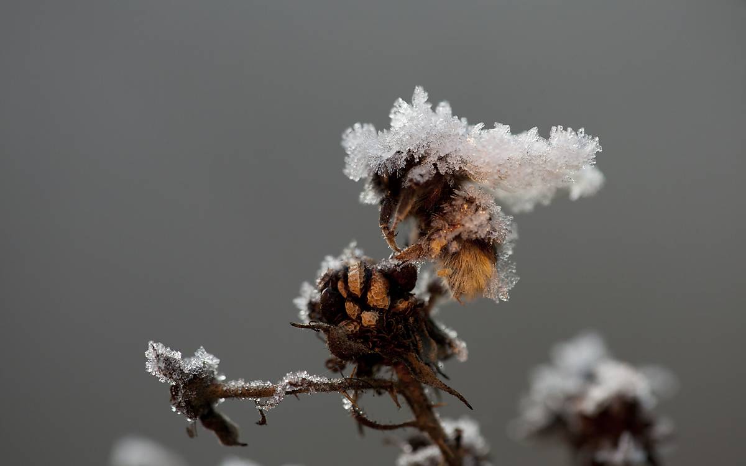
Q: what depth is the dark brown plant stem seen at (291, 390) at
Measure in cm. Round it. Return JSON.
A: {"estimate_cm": 6}
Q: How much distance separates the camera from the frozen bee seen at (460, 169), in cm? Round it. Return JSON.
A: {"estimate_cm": 6}
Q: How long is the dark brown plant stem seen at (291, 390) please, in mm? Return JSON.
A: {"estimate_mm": 15}
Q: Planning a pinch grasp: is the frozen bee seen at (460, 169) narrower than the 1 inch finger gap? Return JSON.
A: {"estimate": true}
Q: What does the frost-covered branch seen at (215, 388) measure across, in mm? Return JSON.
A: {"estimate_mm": 5}
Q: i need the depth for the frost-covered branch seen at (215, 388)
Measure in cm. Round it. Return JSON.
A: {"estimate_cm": 6}
